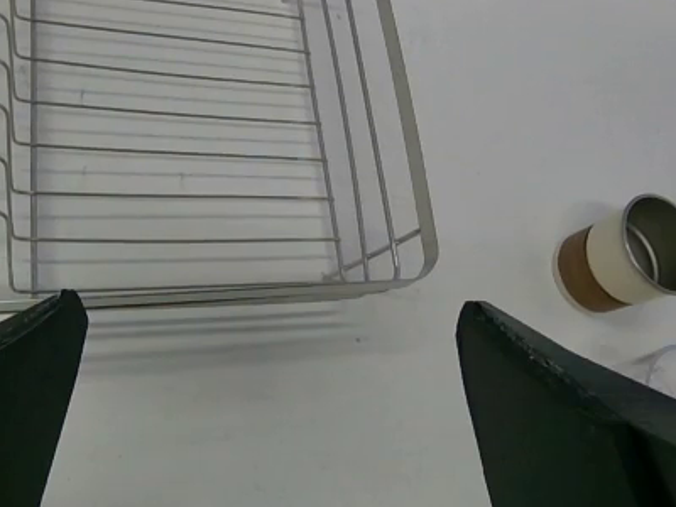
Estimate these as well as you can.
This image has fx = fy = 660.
depth to pixel (482, 174) (inches) ... 21.9
depth separation pixel (291, 406) to pixel (659, 311) (inches) ... 6.3
distance from camera to pixel (438, 164) (inches) ... 21.3
measured distance pixel (171, 284) to pixel (291, 406) (inches) ... 4.3
point-to-point distance pixel (659, 311)–pixel (438, 164) (inches) ... 9.3
camera depth of pixel (306, 436) (inches) ... 16.7
